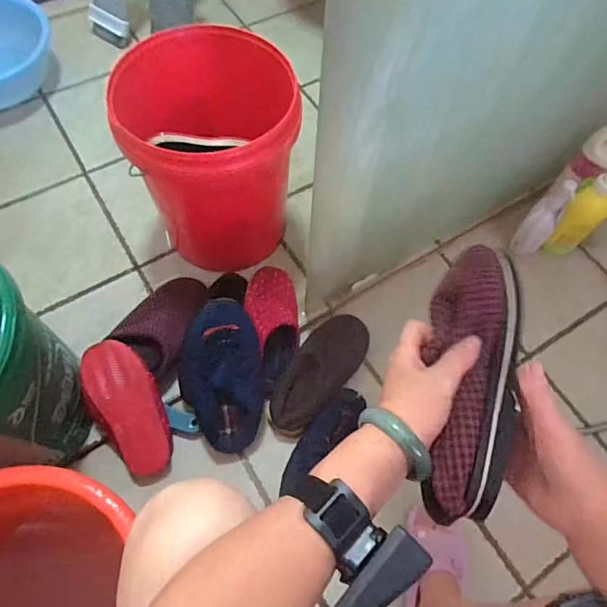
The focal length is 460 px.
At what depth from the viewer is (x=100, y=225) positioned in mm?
1015

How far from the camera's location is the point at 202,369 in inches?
30.77

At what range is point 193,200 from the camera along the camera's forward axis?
2.612 feet

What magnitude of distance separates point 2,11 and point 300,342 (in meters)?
1.101

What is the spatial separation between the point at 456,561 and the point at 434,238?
0.626 meters

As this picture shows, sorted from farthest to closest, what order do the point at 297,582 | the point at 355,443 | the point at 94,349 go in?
the point at 94,349
the point at 355,443
the point at 297,582

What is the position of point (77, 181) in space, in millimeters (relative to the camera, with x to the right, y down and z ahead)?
(-530, -286, 1070)

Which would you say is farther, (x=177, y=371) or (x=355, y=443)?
(x=177, y=371)

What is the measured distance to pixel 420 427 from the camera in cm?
35.9

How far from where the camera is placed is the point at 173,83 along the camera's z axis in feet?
2.565

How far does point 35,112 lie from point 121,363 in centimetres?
76.7

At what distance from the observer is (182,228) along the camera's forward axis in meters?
0.917

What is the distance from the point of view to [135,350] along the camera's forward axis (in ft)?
2.674

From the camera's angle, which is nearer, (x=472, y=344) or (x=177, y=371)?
(x=472, y=344)

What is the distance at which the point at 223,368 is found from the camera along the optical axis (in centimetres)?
79.1

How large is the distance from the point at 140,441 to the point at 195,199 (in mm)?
428

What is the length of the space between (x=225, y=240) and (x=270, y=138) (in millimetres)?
283

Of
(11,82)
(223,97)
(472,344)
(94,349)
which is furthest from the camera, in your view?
(11,82)

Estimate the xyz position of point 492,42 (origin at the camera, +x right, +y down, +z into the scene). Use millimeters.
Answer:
(228, -314, 548)

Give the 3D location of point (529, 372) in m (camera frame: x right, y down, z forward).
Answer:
(0.174, 0.053, 0.351)

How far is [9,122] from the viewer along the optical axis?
44.00 inches

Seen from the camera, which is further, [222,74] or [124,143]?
[222,74]

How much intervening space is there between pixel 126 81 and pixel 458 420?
0.693 m
